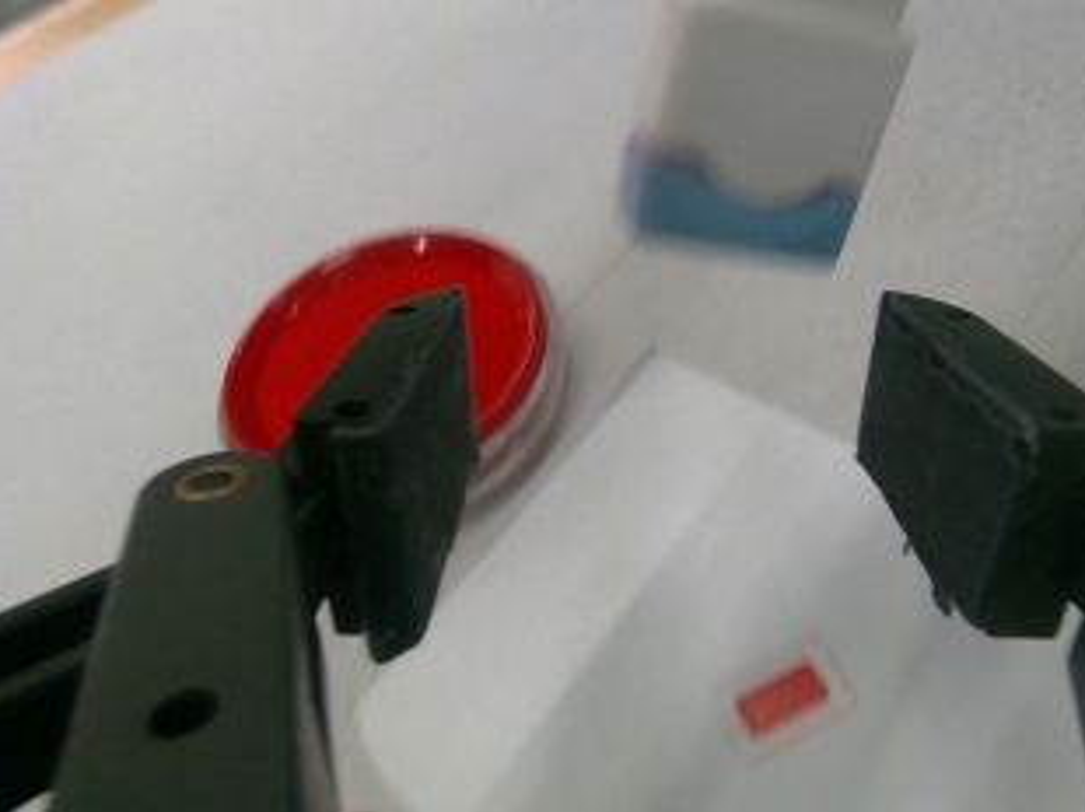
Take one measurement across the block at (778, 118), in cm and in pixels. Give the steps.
True size: about 3.1 cm
Edges: (650, 98), (878, 135)
Size in the image = sqrt((878 - 650)^2 + (135 - 98)^2) = 231 px
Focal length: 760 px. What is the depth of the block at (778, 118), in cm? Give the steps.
Distance = focal length * true size / size in the image = 760 * 3.1 / 231 = 10.2 cm
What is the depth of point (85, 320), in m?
0.219
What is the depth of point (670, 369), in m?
0.176
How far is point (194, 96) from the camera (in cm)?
28.5
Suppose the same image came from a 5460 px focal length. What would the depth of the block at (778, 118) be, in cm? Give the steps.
Distance = focal length * true size / size in the image = 5460 * 3.1 / 231 = 73.3 cm
